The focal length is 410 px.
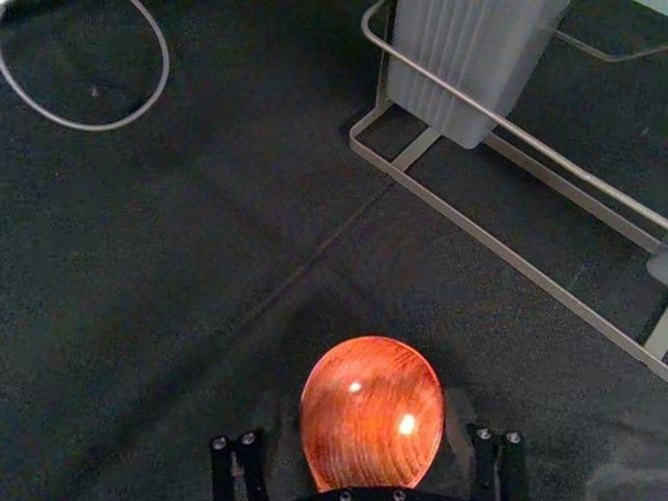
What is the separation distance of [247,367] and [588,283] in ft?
0.620

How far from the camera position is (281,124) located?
268 millimetres

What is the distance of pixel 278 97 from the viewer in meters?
0.278

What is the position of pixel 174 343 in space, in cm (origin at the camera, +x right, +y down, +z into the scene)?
(-8.2, 4.8, 21.2)

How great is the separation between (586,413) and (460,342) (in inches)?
2.61

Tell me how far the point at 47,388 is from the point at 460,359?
8.18 inches

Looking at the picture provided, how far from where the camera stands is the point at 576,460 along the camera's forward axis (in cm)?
18.9

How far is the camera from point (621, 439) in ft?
0.631

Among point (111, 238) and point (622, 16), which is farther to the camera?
point (622, 16)

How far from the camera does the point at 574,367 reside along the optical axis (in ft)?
0.674

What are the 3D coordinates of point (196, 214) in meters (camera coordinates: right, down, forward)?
(-0.080, -0.022, 0.241)

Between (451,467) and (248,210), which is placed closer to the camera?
(451,467)

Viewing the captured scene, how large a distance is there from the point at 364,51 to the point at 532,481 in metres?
0.282

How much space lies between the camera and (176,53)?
0.295 meters

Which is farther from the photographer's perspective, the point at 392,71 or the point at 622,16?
the point at 622,16

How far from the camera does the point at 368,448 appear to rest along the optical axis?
16.8 cm

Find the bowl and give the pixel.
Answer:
(374,412)

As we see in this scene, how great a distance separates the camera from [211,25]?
0.308m
